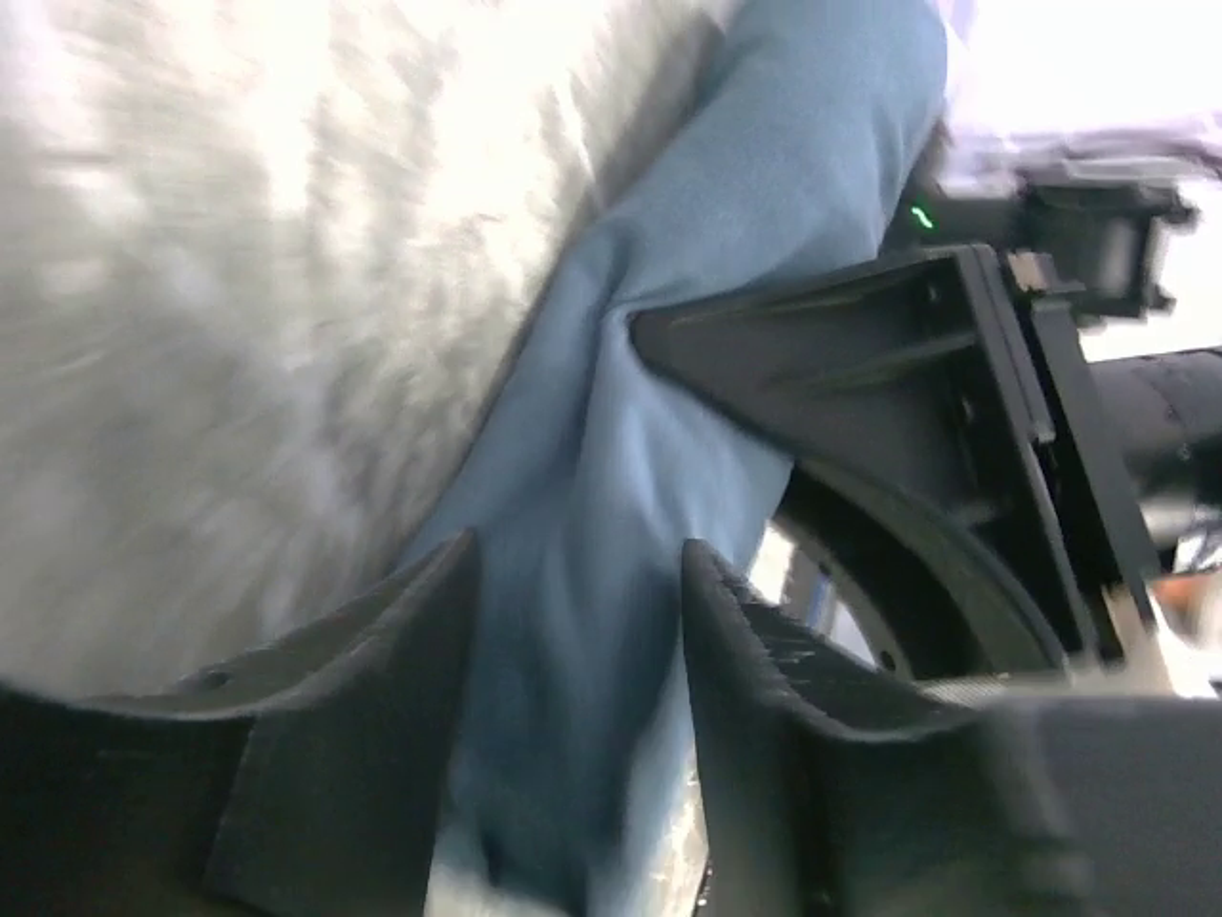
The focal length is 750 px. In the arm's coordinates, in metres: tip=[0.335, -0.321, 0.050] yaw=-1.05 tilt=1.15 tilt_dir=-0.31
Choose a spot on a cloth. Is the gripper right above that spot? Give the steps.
Cloth: at (600, 467)
Going straight down, the gripper lands at: (519, 539)
Error right in the image ~ 0.012 m
Error up in the image ~ 0.015 m
Image right, in the arm's axes = (cos(yaw), sin(yaw)) = (cos(-1.05), sin(-1.05)) = (0.498, -0.867)
Image up, in the arm's axes = (-sin(yaw), cos(yaw)) = (0.867, 0.498)
Move = error right * image right + error up * image up = 0.012 * (0.498, -0.867) + 0.015 * (0.867, 0.498) = (0.019, -0.003) m
New position = tip + move = (0.335, -0.321) + (0.019, -0.003) = (0.354, -0.324) m
Length of the move = sqrt(0.019**2 + (-0.003)**2) = 0.019 m
Lined up (within 0.02 m)? 0.019 < 0.02, so yes
